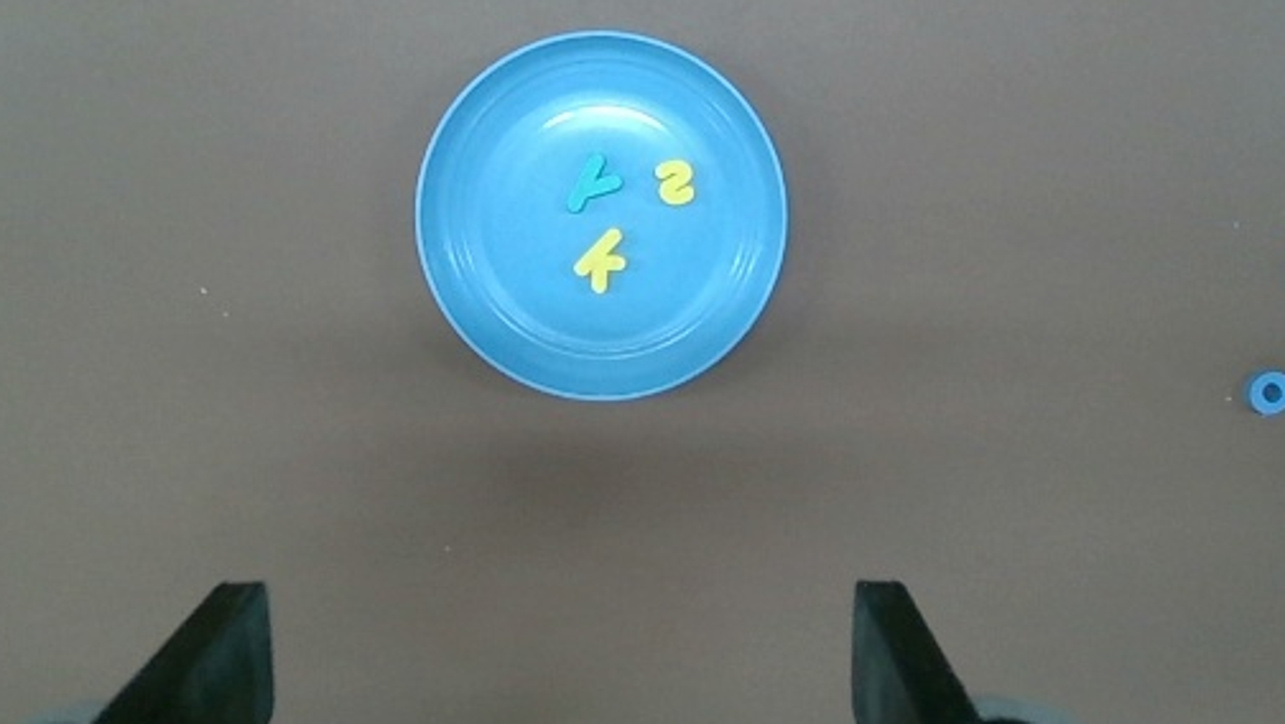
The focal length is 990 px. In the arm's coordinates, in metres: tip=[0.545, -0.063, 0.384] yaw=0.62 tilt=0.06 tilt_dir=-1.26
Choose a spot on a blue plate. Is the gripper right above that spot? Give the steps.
Blue plate: pixel (600, 192)
Spot straight below the gripper: (621, 244)
Gap right in the picture: about -0.010 m
Gap up in the picture: about 0.028 m
Picture right, in the arm's axes = (cos(yaw), sin(yaw)) = (cos(0.62), sin(0.62)) = (0.814, 0.581)
Picture up, in the arm's axes = (-sin(yaw), cos(yaw)) = (-0.581, 0.814)
Move = gap right * picture right + gap up * picture up = -0.010 * (0.814, 0.581) + 0.028 * (-0.581, 0.814) = (-0.024, 0.017) m
New position = tip + move = (0.545, -0.063) + (-0.024, 0.017) = (0.521, -0.046) m
Length of the move = sqrt((-0.024)^2 + 0.017^2) = 0.029 m
Lined up (within 0.02 m)? 0.029 >= 0.02, so no
